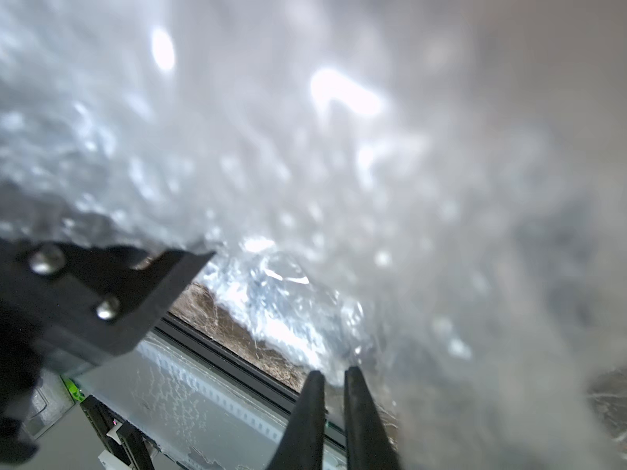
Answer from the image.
From the spot at pixel (x=165, y=354), how far is the spot at pixel (x=191, y=408) (centimetres)? Number only. 12.1
how far is it the spot at pixel (x=114, y=414) to the spot at pixel (x=316, y=372)
Answer in centimetres. Number only. 83.8
which is deeper the spot at pixel (x=165, y=354) or the spot at pixel (x=114, y=414) spot at pixel (x=114, y=414)
